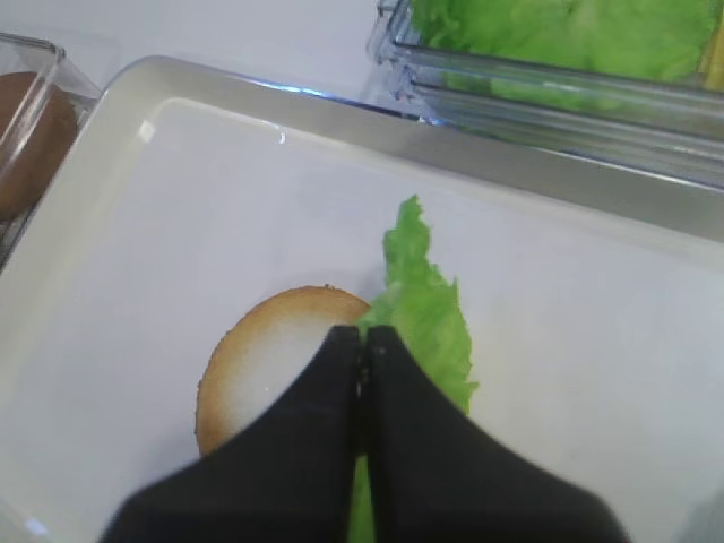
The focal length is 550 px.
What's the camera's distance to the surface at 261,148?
28.9 cm.
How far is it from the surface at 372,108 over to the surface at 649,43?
Roughly 10.9 cm.
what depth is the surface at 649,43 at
Somewhere near 20.3 cm.
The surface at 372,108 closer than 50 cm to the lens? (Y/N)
Y
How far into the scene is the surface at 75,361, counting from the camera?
Somewhere near 28.5 cm.
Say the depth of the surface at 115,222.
I'd estimate 30.7 cm.
